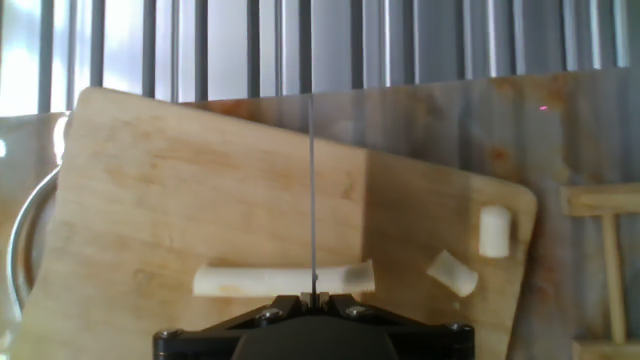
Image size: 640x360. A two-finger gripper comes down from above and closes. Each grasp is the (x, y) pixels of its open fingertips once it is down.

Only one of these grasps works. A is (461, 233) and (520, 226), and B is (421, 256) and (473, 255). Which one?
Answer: A

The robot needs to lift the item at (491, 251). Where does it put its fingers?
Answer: [[462, 229], [520, 232]]

